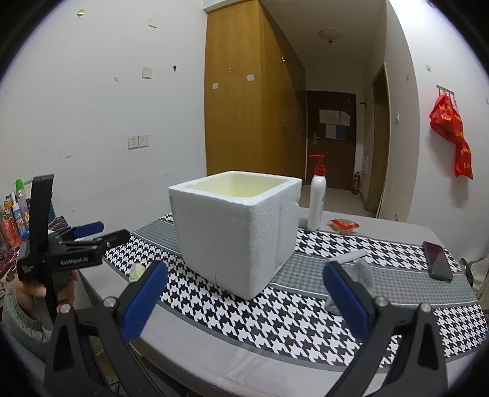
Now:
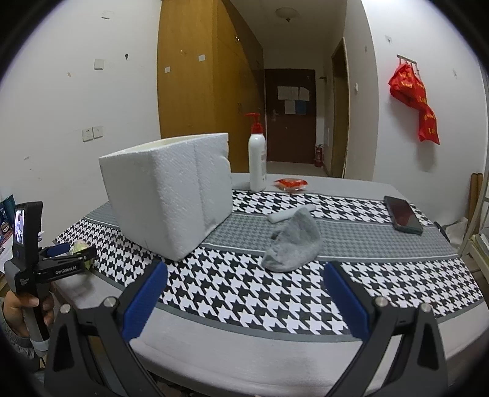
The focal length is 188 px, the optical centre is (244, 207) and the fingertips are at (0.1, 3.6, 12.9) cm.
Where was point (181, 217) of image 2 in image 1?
[262, 263]
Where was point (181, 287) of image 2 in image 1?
[255, 326]
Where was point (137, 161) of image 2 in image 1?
[230, 211]
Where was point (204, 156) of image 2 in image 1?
[285, 205]
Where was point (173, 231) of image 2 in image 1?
[253, 276]
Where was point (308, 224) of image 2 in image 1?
[366, 274]
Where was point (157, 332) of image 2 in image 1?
[232, 366]
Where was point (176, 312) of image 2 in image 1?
[252, 349]
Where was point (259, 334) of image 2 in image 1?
[323, 367]
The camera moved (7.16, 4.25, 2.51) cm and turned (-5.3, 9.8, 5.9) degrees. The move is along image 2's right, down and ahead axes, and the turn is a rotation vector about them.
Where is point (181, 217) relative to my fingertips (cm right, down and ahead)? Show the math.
Same point in image 1: (262, 263)
Lens distortion: too large to triangulate
Depth ≈ 23.9 cm
Right of the camera ≈ -8.4 cm
Down from the camera ≈ 1.3 cm
From the fingertips = (right, down, depth) - fingertips = (-8.4, 1.3, 23.9) - (0.1, 3.6, 12.9) = (-8.5, -2.3, 11.0) cm
Would closing now pinch that exact spot? no
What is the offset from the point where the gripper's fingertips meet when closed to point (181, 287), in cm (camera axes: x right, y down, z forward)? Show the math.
Same point in image 1: (255, 326)
Lens distortion: too large to triangulate
Depth ≈ 21.3 cm
Right of the camera ≈ -8.1 cm
Down from the camera ≈ 10.1 cm
From the fingertips = (right, down, depth) - fingertips = (-8.1, 10.1, 21.3) - (0.1, 3.6, 12.9) = (-8.2, 6.5, 8.4) cm
Would closing now pinch that exact spot? no
